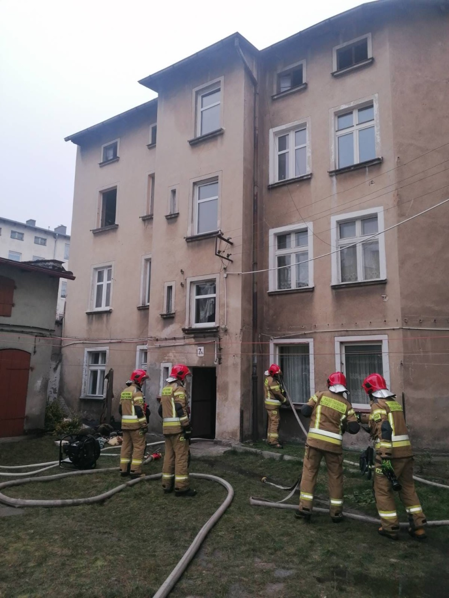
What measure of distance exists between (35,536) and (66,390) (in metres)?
12.7

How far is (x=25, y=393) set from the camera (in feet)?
42.6

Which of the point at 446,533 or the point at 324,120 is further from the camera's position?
the point at 324,120

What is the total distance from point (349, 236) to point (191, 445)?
271 inches

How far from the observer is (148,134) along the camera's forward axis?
1706cm

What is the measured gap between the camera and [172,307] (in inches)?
543

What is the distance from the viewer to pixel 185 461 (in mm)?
7215

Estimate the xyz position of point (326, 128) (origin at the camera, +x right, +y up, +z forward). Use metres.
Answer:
(2.81, 4.73, 12.28)

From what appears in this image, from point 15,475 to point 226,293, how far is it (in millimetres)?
6709

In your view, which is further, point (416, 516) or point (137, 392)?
point (137, 392)

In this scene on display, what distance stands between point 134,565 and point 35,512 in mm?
2442

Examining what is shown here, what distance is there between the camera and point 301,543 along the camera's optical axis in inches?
206

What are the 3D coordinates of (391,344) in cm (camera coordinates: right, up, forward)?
(388, -106, 1034)

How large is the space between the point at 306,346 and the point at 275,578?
7.91 m

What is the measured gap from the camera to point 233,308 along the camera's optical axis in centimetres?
1222

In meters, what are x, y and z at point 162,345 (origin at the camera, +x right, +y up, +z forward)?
(-1.90, -1.41, 13.62)

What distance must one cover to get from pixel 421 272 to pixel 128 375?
10133 millimetres

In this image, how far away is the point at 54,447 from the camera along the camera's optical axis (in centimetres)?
1162

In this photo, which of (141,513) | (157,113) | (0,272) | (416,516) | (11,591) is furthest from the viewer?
(157,113)

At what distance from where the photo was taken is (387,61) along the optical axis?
11281mm

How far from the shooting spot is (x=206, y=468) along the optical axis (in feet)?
30.3

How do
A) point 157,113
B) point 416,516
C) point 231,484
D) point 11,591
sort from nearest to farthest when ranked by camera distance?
point 11,591 < point 416,516 < point 231,484 < point 157,113
